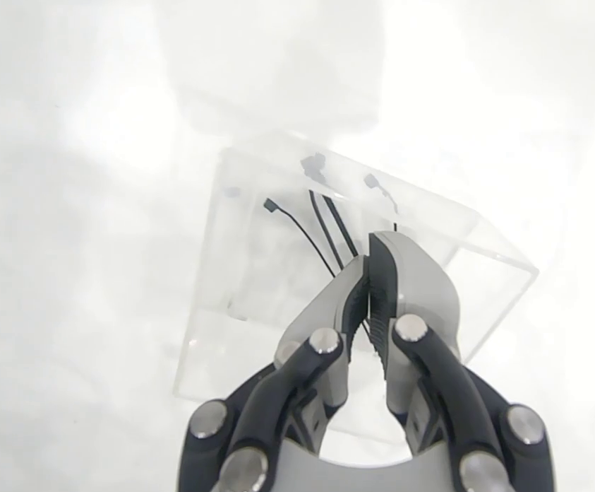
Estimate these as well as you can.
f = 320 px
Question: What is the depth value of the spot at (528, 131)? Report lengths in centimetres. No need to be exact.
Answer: 10 cm, roughly.

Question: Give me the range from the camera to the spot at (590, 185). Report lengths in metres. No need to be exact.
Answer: 0.10 m.

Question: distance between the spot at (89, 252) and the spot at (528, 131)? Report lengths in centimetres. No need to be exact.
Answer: It's about 18 cm.

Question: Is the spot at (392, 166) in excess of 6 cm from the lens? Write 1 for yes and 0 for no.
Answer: 1

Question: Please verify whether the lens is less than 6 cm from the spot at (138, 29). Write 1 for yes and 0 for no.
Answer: 0

